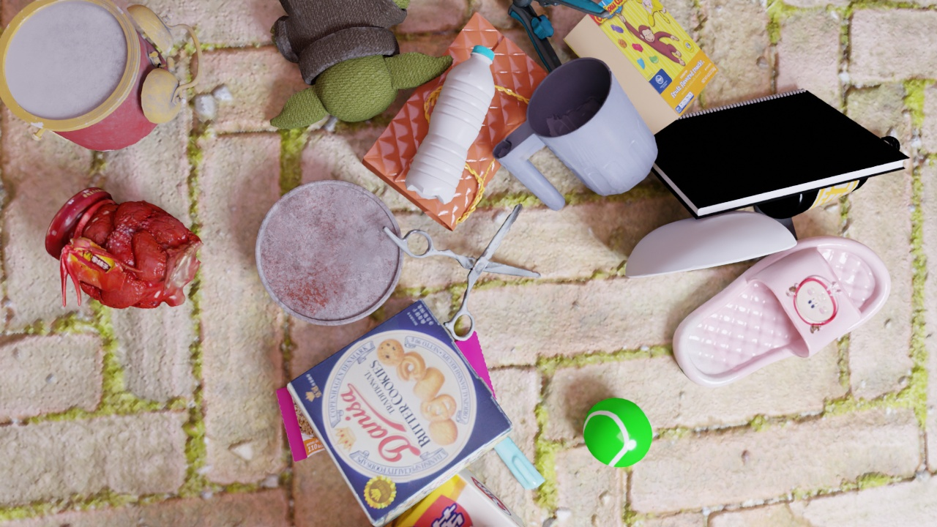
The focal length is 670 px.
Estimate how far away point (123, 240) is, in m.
0.518
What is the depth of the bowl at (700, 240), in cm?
61.5
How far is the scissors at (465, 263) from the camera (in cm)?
62.7
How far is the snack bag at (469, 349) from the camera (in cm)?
63.3
